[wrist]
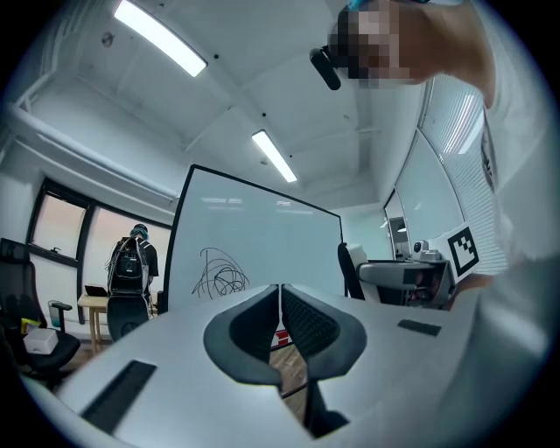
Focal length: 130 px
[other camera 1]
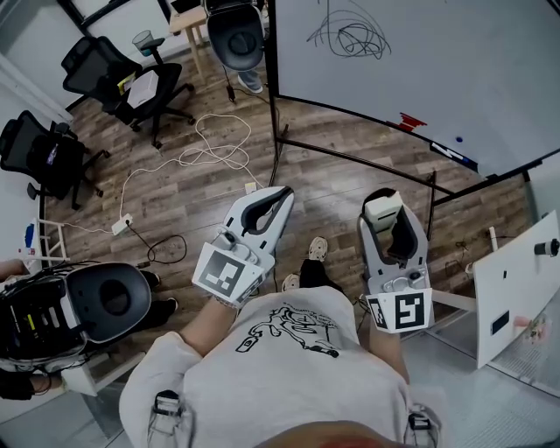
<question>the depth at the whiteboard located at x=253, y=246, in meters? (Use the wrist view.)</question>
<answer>Looks like 0.63 m.</answer>
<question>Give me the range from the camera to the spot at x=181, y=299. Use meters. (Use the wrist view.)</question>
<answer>Looks like 0.39 m.</answer>
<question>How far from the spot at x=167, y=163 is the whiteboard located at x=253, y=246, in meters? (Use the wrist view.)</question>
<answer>Roughly 2.38 m.</answer>
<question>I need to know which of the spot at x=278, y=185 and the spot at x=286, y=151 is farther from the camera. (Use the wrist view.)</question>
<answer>I think the spot at x=278, y=185.</answer>
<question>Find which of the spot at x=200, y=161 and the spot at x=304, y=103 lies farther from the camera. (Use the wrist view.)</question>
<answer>It's the spot at x=200, y=161.</answer>
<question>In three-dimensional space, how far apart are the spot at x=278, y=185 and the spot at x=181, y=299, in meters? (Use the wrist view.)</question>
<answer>Roughly 3.35 m in a straight line.</answer>
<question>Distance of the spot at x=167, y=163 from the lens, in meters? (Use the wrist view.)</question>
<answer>I'd say 1.73 m.</answer>
